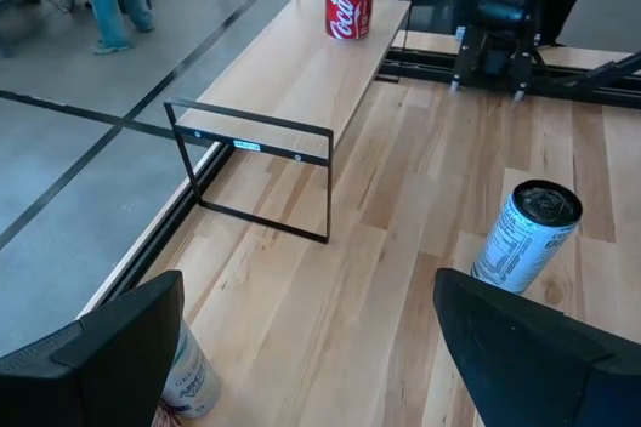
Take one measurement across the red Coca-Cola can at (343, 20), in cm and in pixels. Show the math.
True size ~ 6.1 cm
Edges: (325, 20), (369, 20)
Size in pixels = 369 - 325 = 44 px
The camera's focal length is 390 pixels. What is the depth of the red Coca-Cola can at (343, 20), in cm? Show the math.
Distance = focal length * true size / size in pixels = 390 * 6.1 / 44 = 54.1 cm
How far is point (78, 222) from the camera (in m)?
1.728
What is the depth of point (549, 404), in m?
0.067
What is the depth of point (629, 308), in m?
0.429
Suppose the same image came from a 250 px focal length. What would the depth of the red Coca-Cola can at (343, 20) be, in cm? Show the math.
Distance = focal length * true size / size in pixels = 250 * 6.1 / 44 = 34.7 cm
